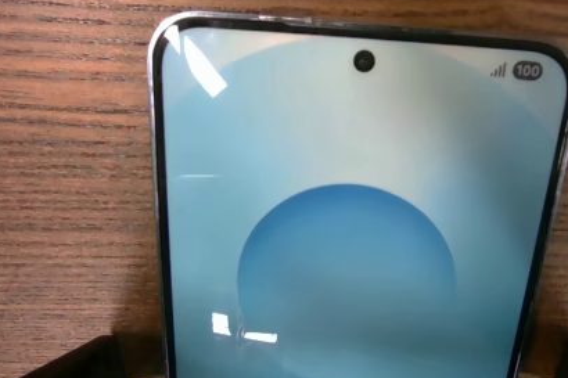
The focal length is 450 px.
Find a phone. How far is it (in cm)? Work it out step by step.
Position in the image: (363, 141)
Opposite edges: (158, 230), (549, 230)
Span in pixels = 549 - 158 = 391 px
True span ≈ 7.5 cm
Distance from the camera = focal length × true span / span in pixels = 450 × 7.5 / 391 = 8.6 cm
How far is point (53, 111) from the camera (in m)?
0.082
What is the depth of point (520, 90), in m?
0.081
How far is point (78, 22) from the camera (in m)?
0.078
